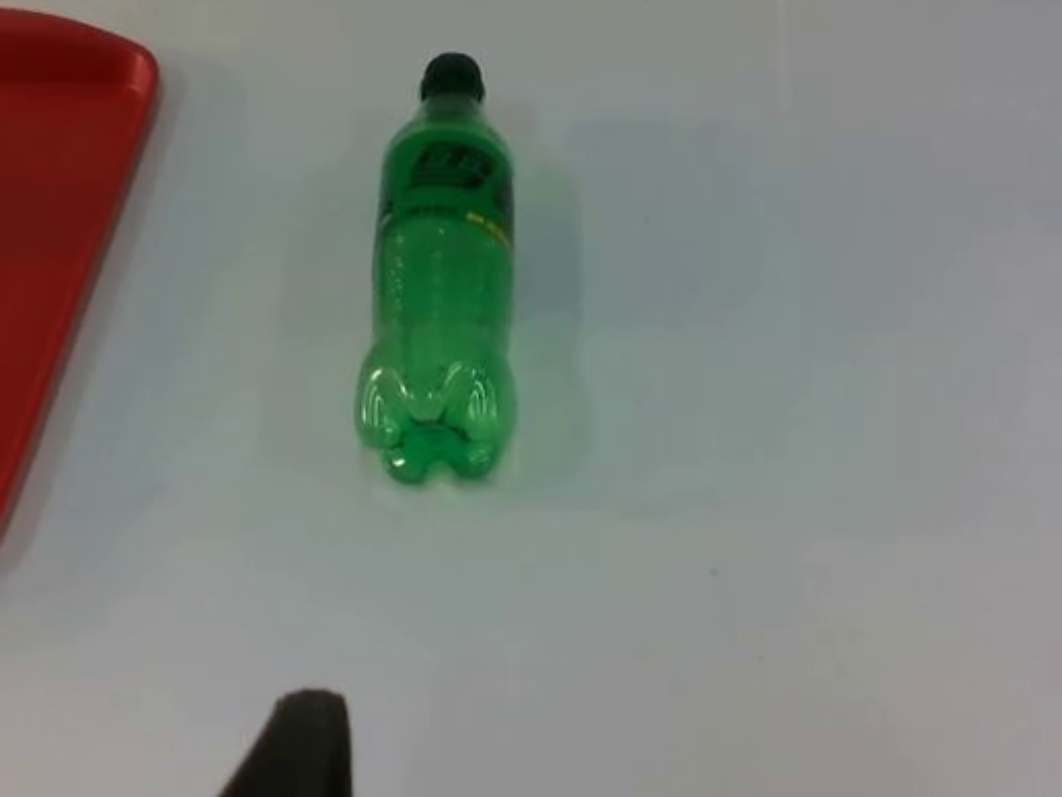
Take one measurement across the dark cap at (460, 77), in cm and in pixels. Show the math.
Real span ≈ 2.7 cm
Endpoints: (424, 76), (482, 78)
Apparent span = √((482 - 424)² + (78 - 76)²) = 58 px
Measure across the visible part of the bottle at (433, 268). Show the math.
Real span ≈ 5.6 cm
Endpoints: (374, 268), (512, 268)
Apparent span = 512 - 374 = 138 px
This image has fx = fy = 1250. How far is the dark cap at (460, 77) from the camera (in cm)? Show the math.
Depth = focal length × real span / apparent span = 1250 × 2.7 / 58 = 58.2 cm
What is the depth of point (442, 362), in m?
0.46
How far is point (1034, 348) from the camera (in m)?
0.51
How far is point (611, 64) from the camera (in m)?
0.67
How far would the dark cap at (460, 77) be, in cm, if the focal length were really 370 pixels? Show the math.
Depth = focal length × real span / apparent span = 370 × 2.7 / 58 = 17.2 cm
